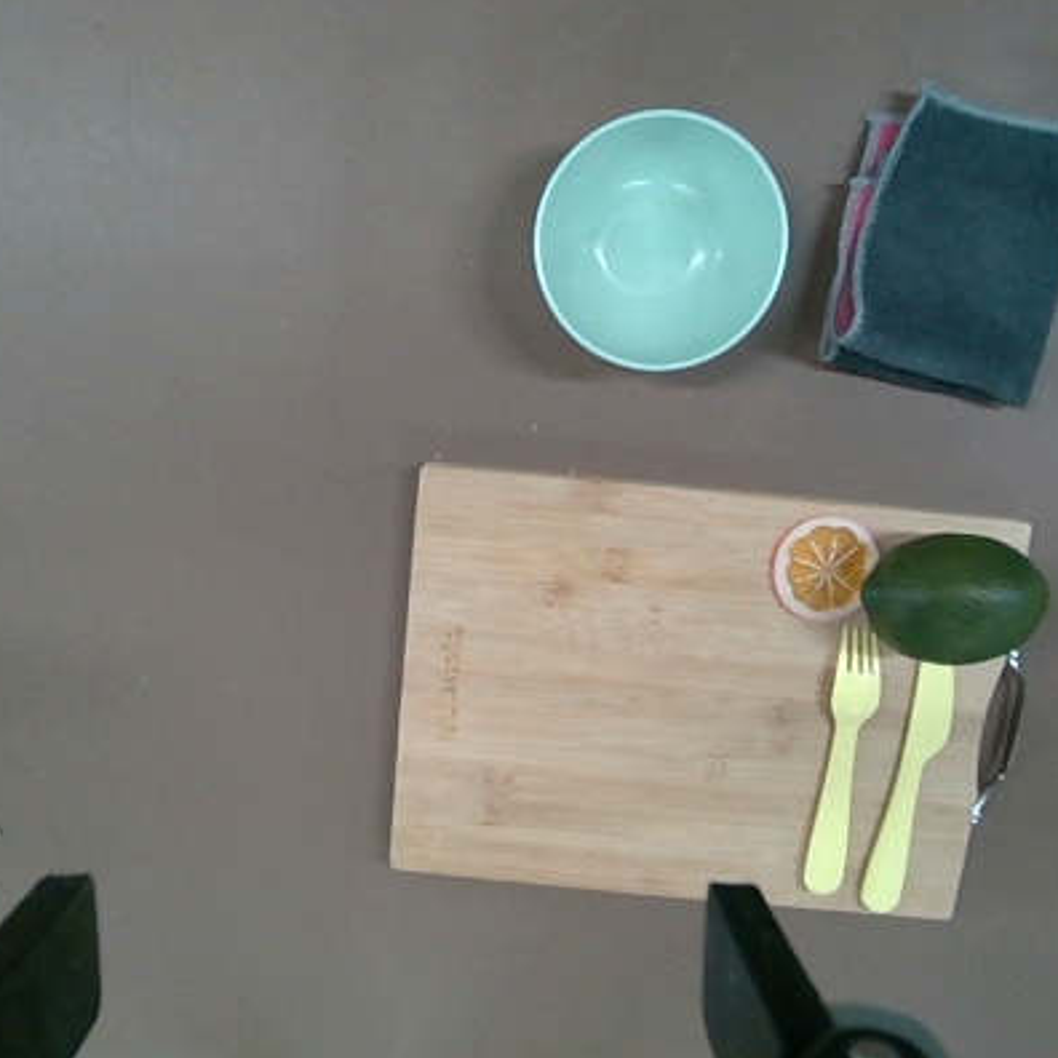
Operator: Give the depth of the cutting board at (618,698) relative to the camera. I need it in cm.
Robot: 57.1 centimeters
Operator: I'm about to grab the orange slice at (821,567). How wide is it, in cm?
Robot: 4.9 centimeters
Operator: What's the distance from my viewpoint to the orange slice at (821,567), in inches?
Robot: 21.6 inches
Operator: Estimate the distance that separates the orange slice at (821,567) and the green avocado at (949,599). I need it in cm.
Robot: 7.0 centimeters
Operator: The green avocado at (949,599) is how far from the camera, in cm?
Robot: 49.6 centimeters
